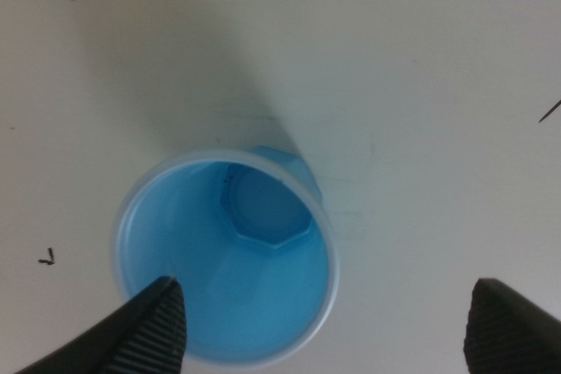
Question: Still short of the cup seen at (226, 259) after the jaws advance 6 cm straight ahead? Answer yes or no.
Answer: yes

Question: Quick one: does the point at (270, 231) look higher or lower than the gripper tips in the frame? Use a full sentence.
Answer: The point at (270, 231) is higher in the frame.

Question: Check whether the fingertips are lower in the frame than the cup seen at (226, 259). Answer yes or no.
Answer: Yes.

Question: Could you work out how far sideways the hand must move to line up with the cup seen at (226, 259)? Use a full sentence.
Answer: The lateral shift required before the jaws line up with the cup seen at (226, 259) is 3.8 cm left.

